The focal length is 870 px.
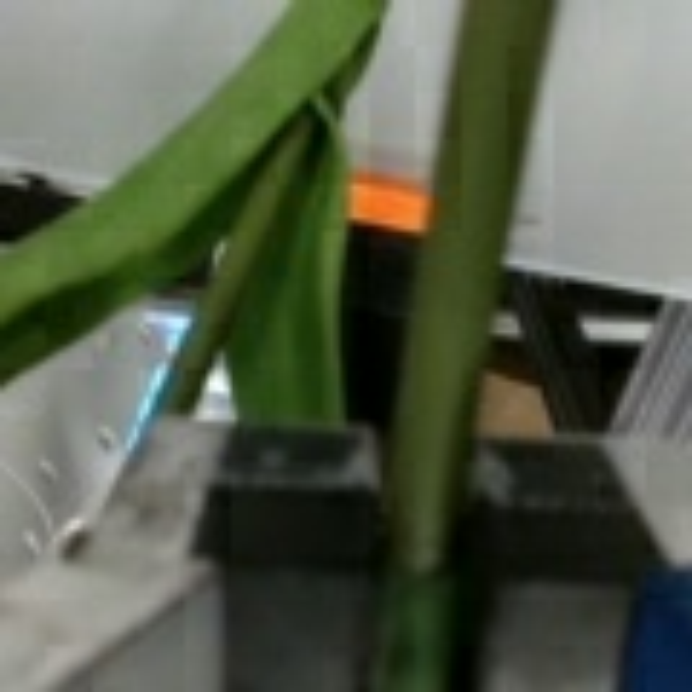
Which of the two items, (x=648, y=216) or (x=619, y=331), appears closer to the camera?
(x=648, y=216)

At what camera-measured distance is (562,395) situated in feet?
2.881

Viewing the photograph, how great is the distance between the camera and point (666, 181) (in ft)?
1.093

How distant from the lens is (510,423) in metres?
1.196

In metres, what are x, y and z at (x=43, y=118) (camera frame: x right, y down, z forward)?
(-0.119, -0.092, 0.320)

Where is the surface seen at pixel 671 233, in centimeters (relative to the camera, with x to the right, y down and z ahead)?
(11.6, -5.5, 34.3)

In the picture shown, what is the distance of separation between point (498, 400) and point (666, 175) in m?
0.859

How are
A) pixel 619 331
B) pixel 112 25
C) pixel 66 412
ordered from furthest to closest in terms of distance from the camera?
pixel 619 331, pixel 66 412, pixel 112 25

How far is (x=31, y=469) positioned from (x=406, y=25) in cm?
23.1

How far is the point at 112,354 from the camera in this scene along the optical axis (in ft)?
1.451

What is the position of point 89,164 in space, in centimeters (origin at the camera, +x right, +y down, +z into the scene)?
(-10.6, -7.8, 32.9)

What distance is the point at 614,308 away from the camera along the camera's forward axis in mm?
1163

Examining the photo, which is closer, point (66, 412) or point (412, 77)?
point (412, 77)

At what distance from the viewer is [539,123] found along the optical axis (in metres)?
0.322

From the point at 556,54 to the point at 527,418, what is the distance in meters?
0.907

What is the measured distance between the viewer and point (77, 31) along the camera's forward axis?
0.998ft

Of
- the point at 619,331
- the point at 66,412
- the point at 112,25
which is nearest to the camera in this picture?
the point at 112,25

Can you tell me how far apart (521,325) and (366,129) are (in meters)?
0.758

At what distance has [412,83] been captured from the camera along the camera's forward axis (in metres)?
0.314

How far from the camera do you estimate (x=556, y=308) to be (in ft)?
3.438

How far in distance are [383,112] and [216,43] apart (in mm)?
63

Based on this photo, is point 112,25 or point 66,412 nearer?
point 112,25

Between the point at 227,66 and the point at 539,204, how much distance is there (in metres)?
0.126
